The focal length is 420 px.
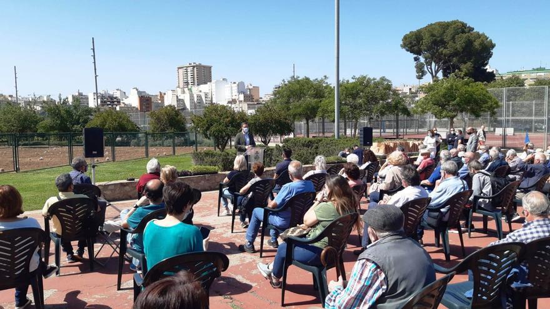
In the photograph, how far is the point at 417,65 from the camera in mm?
60656

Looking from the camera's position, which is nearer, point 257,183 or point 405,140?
point 257,183

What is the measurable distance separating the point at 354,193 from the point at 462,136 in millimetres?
16125

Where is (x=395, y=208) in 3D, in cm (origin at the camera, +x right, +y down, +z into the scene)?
(78, 35, 272)

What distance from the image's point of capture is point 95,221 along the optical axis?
507 cm

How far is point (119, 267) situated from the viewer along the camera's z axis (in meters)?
4.45

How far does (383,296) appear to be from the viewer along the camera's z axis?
2.51 m

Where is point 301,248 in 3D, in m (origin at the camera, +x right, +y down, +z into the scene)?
(0.25, 0.89, 3.95)

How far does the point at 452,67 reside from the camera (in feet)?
186

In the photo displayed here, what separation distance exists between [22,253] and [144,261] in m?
1.00

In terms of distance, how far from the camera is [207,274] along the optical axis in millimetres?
2994

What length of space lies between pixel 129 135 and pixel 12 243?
22.6 metres

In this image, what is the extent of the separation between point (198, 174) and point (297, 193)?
6.15 metres

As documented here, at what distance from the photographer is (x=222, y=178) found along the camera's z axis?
11.2 metres

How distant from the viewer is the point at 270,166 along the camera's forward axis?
16.3 m

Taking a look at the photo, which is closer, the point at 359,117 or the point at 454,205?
the point at 454,205

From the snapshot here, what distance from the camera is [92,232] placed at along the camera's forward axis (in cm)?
507

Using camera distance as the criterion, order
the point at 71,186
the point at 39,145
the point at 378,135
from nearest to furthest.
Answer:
the point at 71,186
the point at 39,145
the point at 378,135

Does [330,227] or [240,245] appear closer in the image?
[330,227]

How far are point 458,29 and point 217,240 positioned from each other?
57.6 metres

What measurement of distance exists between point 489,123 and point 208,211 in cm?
2207

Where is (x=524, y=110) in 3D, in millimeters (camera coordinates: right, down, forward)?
(13450, -2390, 22641)

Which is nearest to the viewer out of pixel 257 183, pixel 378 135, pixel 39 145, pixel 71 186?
pixel 71 186
